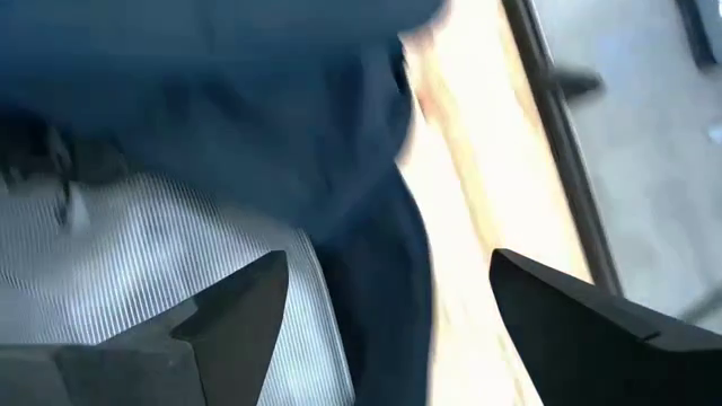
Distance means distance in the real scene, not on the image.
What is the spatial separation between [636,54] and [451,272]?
80.17 inches

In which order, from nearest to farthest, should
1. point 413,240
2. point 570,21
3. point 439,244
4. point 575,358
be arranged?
point 575,358
point 413,240
point 439,244
point 570,21

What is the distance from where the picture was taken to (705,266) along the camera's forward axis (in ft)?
5.844

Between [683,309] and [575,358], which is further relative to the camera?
[683,309]

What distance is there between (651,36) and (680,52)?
19.9 cm

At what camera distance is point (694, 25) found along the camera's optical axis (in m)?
1.832

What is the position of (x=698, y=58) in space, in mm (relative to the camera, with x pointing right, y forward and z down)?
(1742, 1859, -755)

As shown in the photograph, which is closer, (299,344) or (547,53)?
(299,344)

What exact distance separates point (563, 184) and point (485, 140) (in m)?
0.110

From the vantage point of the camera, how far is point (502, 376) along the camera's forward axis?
373 mm

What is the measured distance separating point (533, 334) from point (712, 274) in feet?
7.980

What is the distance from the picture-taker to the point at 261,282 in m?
0.082

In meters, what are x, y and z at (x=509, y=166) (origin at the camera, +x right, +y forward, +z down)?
(0.162, 0.392, -0.042)

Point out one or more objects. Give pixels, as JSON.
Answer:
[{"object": "plastic bag", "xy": [147, 247]}]

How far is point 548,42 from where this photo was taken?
39.6cm

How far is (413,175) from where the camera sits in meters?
0.358

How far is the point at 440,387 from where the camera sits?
1.158 feet

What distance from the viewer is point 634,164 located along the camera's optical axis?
5.550ft
